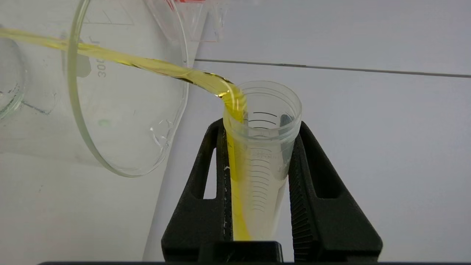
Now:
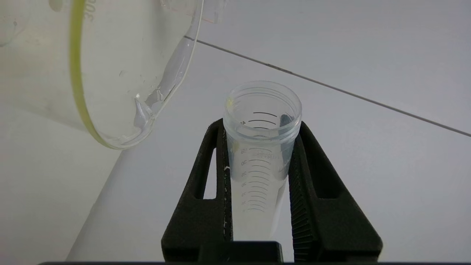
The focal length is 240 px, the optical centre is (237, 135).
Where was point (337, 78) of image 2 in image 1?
[353, 59]
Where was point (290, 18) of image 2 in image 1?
[291, 14]
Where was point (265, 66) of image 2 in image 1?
[277, 66]
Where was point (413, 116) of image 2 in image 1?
[449, 76]
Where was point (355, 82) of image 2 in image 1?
[373, 57]
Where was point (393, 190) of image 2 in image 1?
[443, 160]
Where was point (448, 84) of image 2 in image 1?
out of view
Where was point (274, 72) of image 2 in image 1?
[287, 70]
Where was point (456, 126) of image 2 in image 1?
out of view
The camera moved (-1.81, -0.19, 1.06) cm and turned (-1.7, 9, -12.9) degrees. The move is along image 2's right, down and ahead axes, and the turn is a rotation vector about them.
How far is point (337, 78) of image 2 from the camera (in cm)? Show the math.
In image 1: (353, 59)
Lens distortion: small
With the camera's turn undone = (353, 59) rotated by (1.7, -9, 12.9) degrees = (324, 79)
Shift in x = 324 − 337 = -13 px
Pixels from centre = 324 − 237 = 87 px
Depth = (focal length × move right − pixels from centre × move ahead) / shift = (240 × (-1.81) − 87 × 1.06) / (-13) = (-434.4 − 92.22) / (-13) = -526.62 / (-13) = 40.5 cm
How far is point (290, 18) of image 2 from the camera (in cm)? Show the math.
In image 1: (291, 14)
Lens distortion: small
With the camera's turn undone = (291, 14) rotated by (1.7, -9, 12.9) degrees = (279, 20)
Shift in x = 279 − 290 = -11 px
Pixels from centre = 279 − 237 = 42 px
Depth = (focal length × move right − pixels from centre × move ahead) / shift = (240 × (-1.81) − 42 × 1.06) / (-11) = (-434.4 − 44.52) / (-11) = -478.92 / (-11) = 43.5 cm
